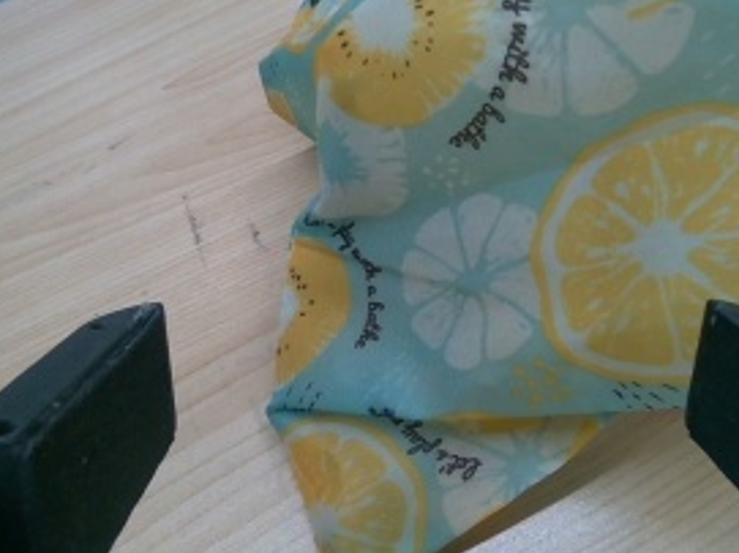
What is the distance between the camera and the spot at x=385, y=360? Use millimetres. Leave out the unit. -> 149
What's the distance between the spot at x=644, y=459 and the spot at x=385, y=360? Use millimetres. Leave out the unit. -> 67
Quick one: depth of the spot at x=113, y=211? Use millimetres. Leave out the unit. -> 238
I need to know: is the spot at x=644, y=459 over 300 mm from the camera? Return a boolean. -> false
